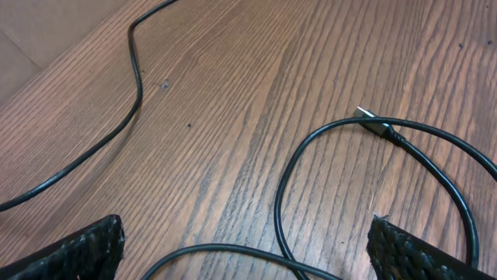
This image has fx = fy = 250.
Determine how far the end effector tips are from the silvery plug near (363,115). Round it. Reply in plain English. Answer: Straight-line range from the fingertips to the silvery plug near (363,115): 6 inches.
